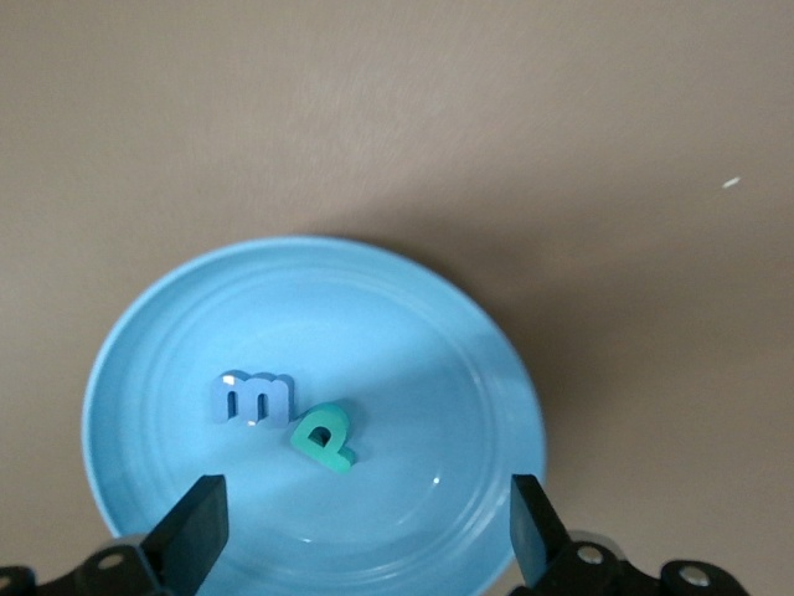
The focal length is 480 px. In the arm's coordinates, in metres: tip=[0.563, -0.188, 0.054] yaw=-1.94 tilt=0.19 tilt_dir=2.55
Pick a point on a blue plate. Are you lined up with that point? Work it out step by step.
Blue plate: at (411, 323)
Where the gripper would land: (382, 409)
Gap right in the image ≈ 0.013 m
Gap up in the image ≈ 0.041 m
Image right, in the arm's axes = (cos(yaw), sin(yaw)) = (cos(-1.94), sin(-1.94)) = (-0.361, -0.933)
Image up, in the arm's axes = (-sin(yaw), cos(yaw)) = (0.933, -0.361)
Move = gap right × image right + gap up × image up = 0.013 × (-0.361, -0.933) + 0.041 × (0.933, -0.361) = (0.034, -0.027) m
Target = tip + move = (0.563, -0.188) + (0.034, -0.027) = (0.597, -0.215) m
Distance to move = √(0.034² + (-0.027)²) = 0.043 m
Lined up (within 0.02 m)? 0.043 ≥ 0.02, so no
